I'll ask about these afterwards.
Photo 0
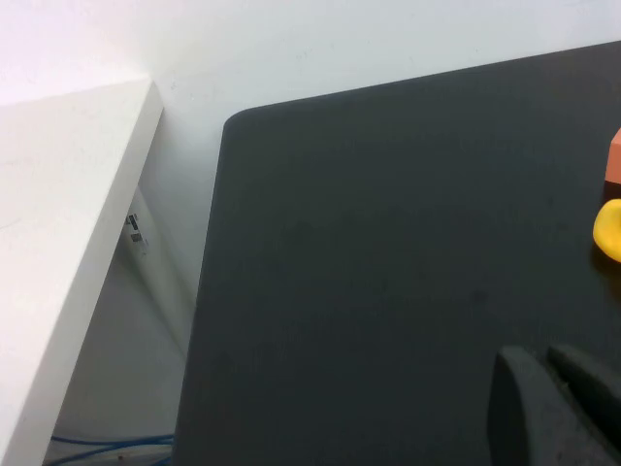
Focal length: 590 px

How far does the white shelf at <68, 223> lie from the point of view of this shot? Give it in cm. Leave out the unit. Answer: 50.5
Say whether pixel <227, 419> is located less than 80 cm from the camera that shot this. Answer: yep
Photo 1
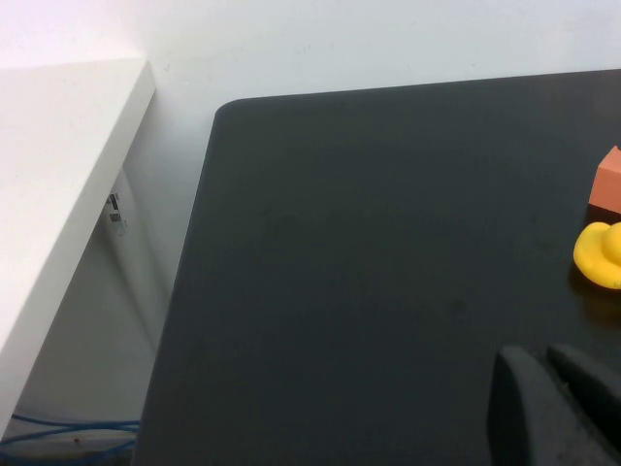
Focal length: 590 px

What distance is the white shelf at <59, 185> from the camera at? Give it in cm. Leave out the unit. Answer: 50.6
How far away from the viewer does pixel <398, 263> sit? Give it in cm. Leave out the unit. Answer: 47.0
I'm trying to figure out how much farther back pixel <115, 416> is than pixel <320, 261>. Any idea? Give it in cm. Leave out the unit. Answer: 78.9
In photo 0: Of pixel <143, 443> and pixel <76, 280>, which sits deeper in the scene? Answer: pixel <143, 443>
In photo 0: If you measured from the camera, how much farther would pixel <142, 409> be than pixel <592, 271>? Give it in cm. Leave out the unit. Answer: 80.0
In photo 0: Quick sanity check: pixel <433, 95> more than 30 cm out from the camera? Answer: yep
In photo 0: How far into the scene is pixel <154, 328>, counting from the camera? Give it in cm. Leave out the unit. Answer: 104.5
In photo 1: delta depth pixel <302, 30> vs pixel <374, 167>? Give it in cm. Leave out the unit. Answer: 11.6
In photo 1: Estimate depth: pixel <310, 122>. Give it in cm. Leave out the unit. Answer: 67.4
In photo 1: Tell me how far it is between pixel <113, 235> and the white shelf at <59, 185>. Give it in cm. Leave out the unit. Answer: 31.9
